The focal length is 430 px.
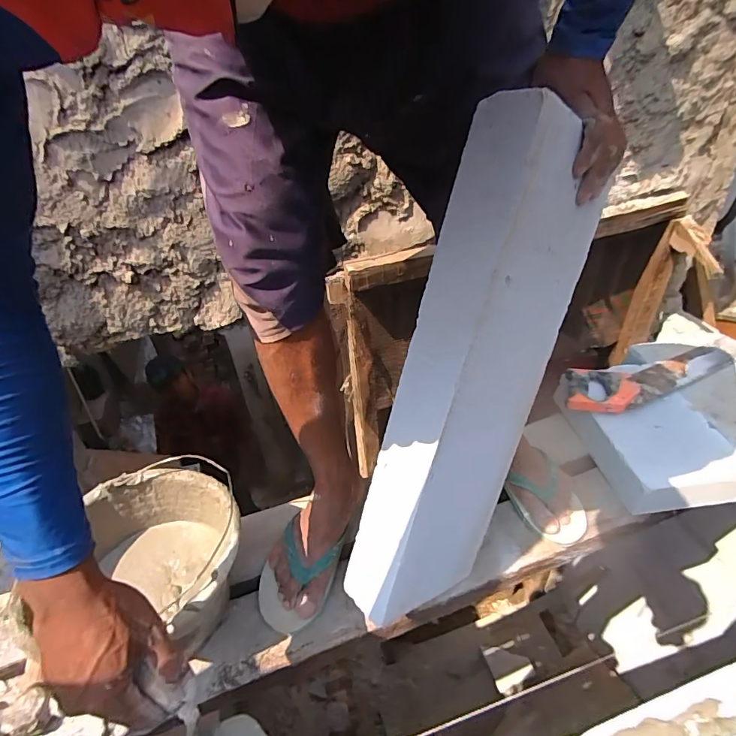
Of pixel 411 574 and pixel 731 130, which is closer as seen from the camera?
pixel 411 574

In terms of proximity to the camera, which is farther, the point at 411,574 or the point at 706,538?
the point at 706,538

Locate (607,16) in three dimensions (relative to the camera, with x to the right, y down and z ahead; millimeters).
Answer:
(227, -334, 413)

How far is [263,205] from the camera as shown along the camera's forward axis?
18.66 inches

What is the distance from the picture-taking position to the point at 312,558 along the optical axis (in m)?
0.637

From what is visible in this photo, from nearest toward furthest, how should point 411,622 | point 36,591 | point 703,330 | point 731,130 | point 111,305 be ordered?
point 36,591 → point 411,622 → point 111,305 → point 731,130 → point 703,330

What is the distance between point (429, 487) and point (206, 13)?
1.445ft

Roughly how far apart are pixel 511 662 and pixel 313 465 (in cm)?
217.4

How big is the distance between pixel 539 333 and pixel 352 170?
1.788 feet

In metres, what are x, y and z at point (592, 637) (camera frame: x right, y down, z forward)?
(1.070, 1.285, 2.067)

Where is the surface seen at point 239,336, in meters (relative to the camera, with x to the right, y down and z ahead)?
(-0.741, -0.185, 2.514)

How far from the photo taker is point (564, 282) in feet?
1.683

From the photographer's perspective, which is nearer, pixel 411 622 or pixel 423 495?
pixel 423 495

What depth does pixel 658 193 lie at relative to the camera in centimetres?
111.0

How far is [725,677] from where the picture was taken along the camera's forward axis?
0.490 meters

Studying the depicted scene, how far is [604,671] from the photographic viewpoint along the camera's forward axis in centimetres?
192.7

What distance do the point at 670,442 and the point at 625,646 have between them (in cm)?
159.1

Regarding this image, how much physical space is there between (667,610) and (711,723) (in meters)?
1.447

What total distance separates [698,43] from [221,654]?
4.807ft

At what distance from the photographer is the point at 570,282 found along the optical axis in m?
0.524

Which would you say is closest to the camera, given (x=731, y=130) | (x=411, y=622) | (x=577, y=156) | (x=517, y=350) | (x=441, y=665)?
(x=577, y=156)

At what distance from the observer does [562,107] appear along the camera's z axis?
1.303 feet

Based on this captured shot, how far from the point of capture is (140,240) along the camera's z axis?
0.825 m
